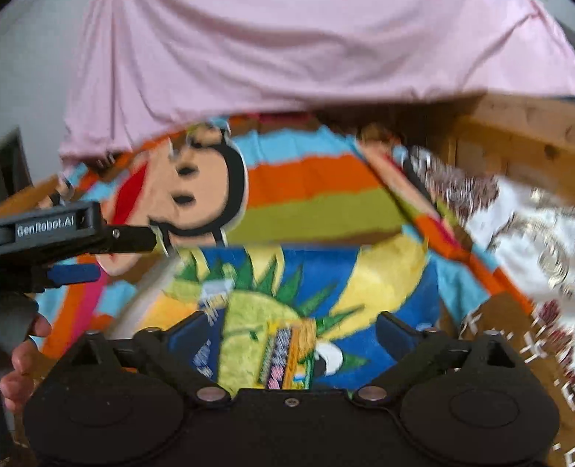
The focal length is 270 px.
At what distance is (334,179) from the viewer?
17.73 inches

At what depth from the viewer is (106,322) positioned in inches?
11.63

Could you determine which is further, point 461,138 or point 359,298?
point 461,138

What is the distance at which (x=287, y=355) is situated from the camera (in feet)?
0.778

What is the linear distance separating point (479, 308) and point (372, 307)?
11.5 cm

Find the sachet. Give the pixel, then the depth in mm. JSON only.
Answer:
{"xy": [205, 357], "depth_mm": 252}

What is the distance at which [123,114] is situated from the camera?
0.686m

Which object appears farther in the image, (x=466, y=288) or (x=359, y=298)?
(x=359, y=298)

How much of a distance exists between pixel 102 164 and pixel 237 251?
0.633 meters

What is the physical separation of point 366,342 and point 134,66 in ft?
3.104

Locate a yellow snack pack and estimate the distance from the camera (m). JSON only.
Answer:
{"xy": [286, 359], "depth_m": 0.234}

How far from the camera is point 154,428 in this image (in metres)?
0.039

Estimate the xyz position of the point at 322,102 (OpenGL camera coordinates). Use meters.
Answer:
(0.074, 0.286, -0.546)

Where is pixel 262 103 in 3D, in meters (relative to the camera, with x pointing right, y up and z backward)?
(-0.058, 0.296, -0.575)

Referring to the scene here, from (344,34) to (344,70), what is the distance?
0.275 ft

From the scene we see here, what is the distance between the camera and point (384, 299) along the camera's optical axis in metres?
0.278

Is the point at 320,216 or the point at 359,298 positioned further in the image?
the point at 320,216

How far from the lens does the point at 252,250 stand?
0.371 m

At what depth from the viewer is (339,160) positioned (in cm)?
46.9
